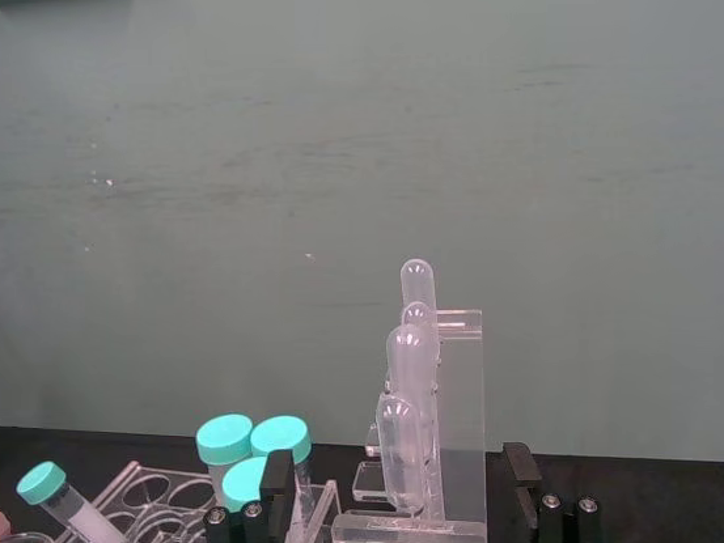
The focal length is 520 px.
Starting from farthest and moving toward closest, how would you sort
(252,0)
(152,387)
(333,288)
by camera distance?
1. (152,387)
2. (333,288)
3. (252,0)

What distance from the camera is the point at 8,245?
36.19 inches

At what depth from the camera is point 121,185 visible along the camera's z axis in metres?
0.828

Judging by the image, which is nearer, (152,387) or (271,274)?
(271,274)

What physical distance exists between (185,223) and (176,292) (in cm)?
13.0

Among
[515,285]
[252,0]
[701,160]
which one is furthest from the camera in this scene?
[515,285]

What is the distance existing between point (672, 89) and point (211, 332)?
77.2 cm

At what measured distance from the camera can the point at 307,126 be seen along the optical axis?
73.0cm

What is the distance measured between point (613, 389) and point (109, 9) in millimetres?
930

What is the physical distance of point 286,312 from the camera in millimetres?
855

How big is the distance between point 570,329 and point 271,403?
531 millimetres

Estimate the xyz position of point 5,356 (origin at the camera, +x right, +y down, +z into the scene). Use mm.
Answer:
(-708, 170, 1033)

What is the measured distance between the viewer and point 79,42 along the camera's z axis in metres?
0.756

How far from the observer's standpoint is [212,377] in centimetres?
94.2

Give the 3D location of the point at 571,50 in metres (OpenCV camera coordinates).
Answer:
(0.254, -0.268, 0.621)

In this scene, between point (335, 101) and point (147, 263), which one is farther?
point (147, 263)

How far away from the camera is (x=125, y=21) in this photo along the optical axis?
0.731 metres

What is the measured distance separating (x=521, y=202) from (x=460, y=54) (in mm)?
210

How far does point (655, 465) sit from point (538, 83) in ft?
1.516

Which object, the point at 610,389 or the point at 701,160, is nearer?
the point at 701,160

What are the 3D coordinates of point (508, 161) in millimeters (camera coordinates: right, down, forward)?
(196, -147, 688)

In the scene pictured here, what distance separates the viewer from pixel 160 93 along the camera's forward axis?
0.759 meters

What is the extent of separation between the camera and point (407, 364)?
16.2 cm
